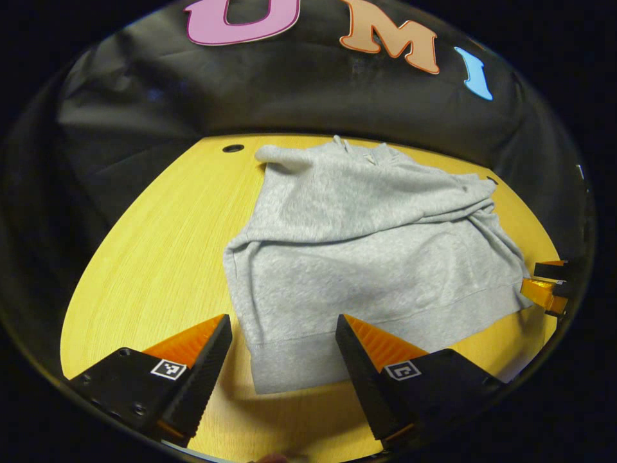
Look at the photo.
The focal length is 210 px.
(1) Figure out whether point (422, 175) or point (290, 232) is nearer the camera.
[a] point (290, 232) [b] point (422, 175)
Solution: a
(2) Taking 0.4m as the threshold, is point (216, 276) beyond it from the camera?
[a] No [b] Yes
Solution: a
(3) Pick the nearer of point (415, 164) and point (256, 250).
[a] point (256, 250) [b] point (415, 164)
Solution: a
